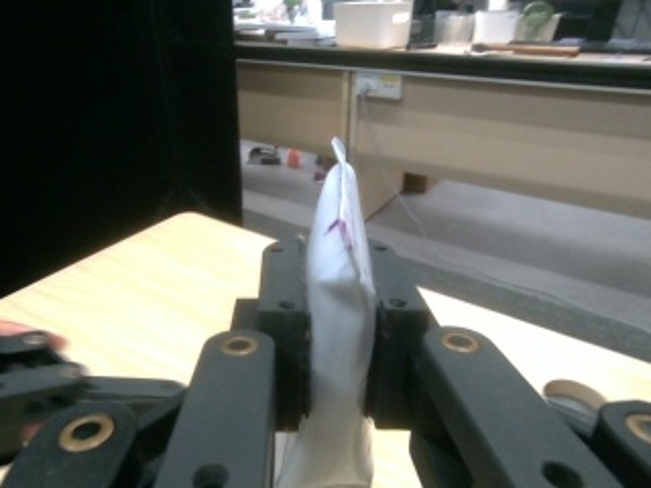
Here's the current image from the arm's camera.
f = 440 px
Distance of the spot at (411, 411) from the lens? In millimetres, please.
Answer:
I'd say 80 millimetres.
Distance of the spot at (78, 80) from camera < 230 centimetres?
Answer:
Yes.
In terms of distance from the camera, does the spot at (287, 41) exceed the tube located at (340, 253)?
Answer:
Yes.
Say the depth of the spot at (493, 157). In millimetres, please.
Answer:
Maybe 1527 millimetres.
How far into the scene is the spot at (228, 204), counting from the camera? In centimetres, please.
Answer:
It's 157.3 centimetres away.
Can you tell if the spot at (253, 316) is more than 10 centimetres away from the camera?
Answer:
No.
